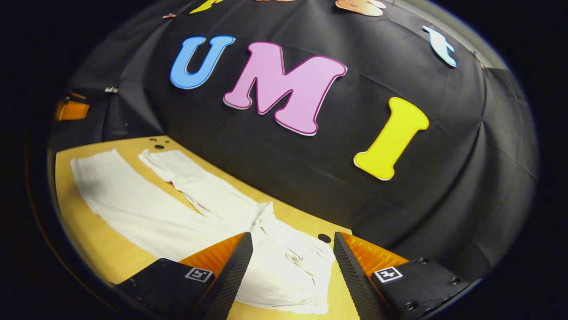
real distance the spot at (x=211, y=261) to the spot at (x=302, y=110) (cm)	48.6
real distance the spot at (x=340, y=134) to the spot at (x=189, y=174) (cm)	57.0
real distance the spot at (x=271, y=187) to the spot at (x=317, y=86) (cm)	45.4
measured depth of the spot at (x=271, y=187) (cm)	64.4
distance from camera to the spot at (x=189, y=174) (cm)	55.6
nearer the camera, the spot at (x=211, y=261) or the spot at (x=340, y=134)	spot at (x=211, y=261)
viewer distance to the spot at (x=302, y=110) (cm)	48.5
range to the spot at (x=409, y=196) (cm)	49.8
